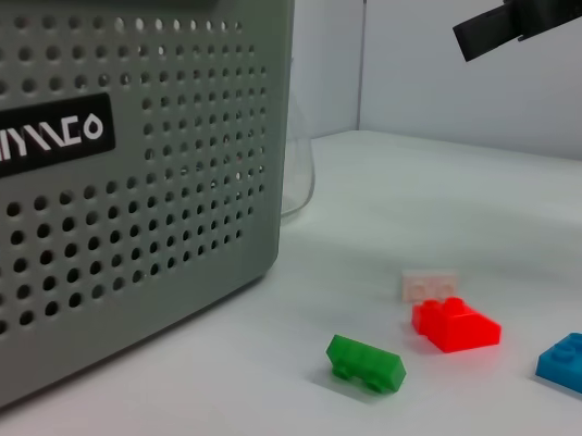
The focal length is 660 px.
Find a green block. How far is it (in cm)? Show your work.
Location: (364, 364)
Edges: (326, 353), (402, 379)
Size in pixels = √((402 − 326)² + (379 − 353)²) = 80 px
True size ≈ 3.4 cm
Depth = focal length × true size ÷ size in pixels = 660 × 3.4 ÷ 80 = 28.1 cm
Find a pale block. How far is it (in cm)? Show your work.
Location: (429, 283)
Edges: (400, 287), (456, 287)
Size in pixels = 456 − 400 = 56 px
True size ≈ 3.1 cm
Depth = focal length × true size ÷ size in pixels = 660 × 3.1 ÷ 56 = 36.5 cm
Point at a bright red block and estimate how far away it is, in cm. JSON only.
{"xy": [454, 325], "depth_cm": 31.0}
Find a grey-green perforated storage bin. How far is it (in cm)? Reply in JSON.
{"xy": [115, 183], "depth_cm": 26.3}
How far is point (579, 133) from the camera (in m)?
0.775
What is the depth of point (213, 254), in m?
0.325
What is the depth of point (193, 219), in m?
0.305
